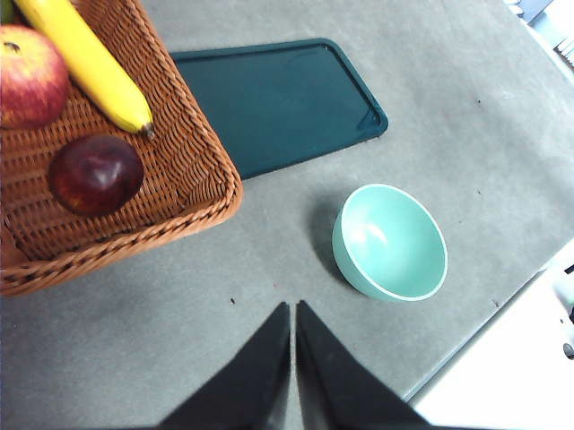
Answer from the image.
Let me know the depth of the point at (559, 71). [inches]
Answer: around 34.2 inches
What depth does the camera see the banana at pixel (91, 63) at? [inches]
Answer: around 13.5 inches
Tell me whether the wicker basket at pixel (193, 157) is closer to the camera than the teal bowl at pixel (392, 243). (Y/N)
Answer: Y
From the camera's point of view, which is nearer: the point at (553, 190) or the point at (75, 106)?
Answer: the point at (75, 106)
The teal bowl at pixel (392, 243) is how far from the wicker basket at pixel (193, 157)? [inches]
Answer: around 9.2 inches
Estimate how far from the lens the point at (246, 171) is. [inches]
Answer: around 16.3 inches
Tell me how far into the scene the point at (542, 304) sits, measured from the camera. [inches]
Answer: around 20.1 inches
